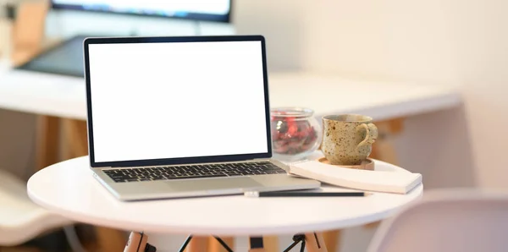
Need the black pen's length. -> 0.19 meters
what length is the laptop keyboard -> 0.27 meters
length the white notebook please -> 0.20 meters
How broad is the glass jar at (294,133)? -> 0.09 meters
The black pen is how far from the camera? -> 1.85 meters
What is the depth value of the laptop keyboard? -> 1.94 meters
